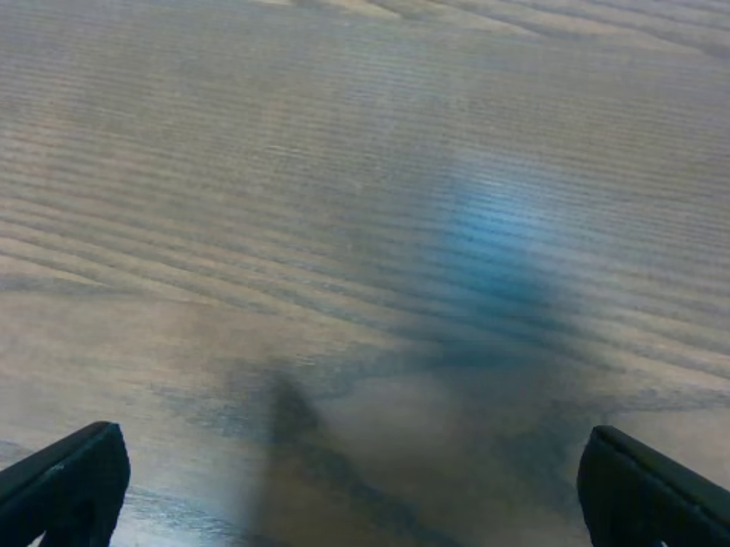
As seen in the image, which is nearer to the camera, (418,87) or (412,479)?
(412,479)

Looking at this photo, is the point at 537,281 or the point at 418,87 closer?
the point at 537,281

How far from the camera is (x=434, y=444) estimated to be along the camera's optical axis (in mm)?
171

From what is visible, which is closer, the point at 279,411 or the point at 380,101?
the point at 279,411

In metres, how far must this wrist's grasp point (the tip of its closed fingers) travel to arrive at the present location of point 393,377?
0.087

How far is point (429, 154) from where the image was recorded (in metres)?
0.227

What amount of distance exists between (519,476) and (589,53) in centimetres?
21.3

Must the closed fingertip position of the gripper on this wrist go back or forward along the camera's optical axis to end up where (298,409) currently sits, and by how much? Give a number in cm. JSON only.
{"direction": "forward", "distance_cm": 8.0}

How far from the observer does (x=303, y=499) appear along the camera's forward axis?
0.532ft

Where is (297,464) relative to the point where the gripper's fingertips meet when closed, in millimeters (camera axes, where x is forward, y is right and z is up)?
(72, -19, -31)

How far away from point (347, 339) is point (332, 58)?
0.151 m

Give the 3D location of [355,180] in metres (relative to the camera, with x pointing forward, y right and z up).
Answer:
(0.219, -0.005, 0.041)

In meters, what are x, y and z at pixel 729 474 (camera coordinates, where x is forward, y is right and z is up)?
(0.169, 0.123, -0.068)

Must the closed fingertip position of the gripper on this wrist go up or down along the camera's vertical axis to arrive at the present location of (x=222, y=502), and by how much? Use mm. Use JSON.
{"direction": "down", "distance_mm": 42}

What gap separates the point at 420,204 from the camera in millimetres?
214

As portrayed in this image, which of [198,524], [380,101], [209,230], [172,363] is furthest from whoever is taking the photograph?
[380,101]

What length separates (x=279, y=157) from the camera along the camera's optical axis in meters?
0.224

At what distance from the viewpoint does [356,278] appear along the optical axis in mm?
198

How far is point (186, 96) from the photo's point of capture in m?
0.240

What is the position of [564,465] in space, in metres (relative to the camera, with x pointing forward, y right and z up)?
(0.169, 0.068, -0.065)

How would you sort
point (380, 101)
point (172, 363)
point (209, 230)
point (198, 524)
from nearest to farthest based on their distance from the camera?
point (198, 524) → point (172, 363) → point (209, 230) → point (380, 101)

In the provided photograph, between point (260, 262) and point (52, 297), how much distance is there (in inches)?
3.30

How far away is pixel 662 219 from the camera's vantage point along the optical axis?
8.41 inches

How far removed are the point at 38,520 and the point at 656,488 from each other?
0.296 ft

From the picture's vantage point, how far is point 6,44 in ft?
0.836

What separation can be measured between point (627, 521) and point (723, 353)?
140mm

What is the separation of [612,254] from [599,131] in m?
0.066
